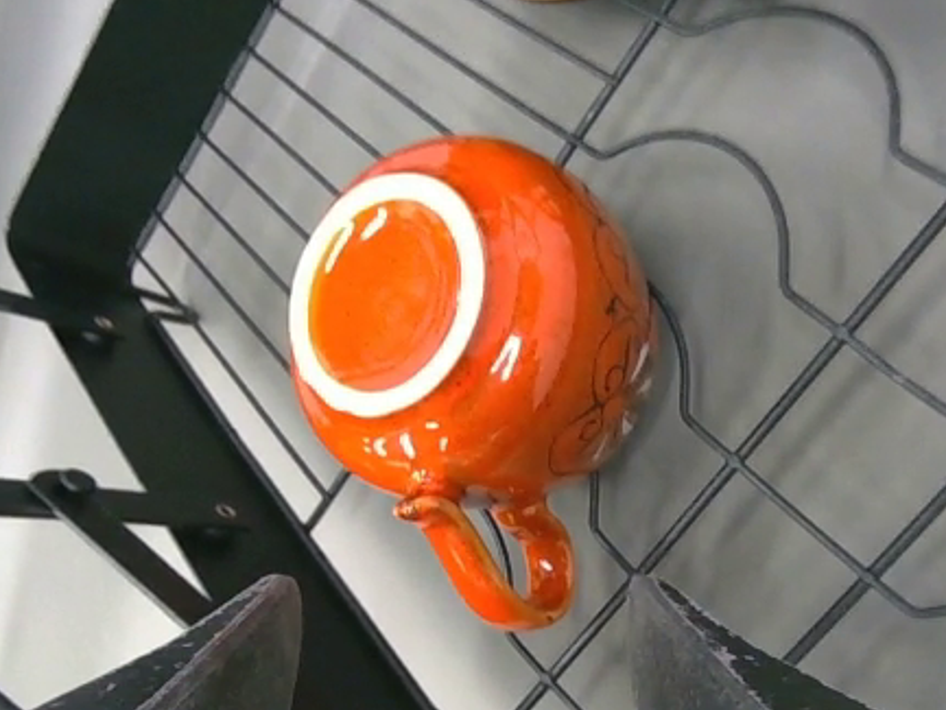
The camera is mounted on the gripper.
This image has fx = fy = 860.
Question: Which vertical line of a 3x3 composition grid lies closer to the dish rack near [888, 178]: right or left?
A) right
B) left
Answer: A

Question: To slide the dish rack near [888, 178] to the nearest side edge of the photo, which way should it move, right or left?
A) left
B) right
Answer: B

